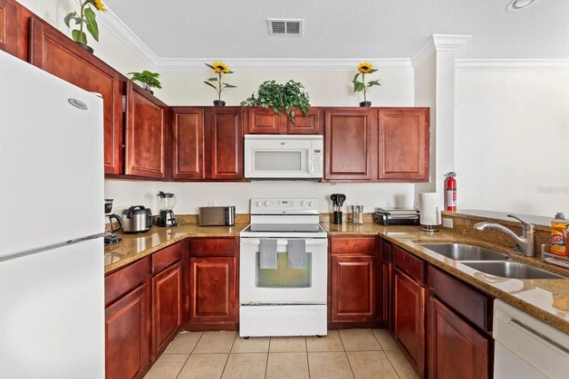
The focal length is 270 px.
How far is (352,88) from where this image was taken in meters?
3.05

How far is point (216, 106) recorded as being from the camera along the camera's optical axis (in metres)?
2.73

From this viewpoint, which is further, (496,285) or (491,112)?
(491,112)

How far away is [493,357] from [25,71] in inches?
74.6

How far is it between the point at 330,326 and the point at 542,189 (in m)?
2.78

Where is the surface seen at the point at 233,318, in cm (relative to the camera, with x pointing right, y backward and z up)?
(-44, -237, -113)

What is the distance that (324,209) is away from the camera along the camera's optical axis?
3.01 meters

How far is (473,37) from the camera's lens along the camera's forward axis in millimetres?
2537

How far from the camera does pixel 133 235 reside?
220cm

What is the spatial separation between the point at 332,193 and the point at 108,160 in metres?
2.11

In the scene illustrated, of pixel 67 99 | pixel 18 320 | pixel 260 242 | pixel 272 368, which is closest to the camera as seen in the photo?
pixel 18 320

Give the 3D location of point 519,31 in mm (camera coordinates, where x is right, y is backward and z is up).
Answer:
(2110, -2440, 1423)

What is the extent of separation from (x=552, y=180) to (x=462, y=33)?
6.35ft

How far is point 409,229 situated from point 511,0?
194 cm

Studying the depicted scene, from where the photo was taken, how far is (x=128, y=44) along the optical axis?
2.45m

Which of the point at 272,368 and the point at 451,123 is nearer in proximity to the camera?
the point at 272,368

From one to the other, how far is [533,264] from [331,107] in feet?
6.48

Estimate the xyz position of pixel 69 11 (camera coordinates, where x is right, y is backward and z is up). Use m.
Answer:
(-1.44, -1.84, 1.20)

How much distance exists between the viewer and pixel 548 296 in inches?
38.9

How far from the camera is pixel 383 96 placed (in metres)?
3.05

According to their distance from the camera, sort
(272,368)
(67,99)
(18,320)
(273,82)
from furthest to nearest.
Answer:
(273,82), (272,368), (67,99), (18,320)

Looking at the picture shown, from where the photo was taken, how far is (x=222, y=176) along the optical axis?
2.70 metres
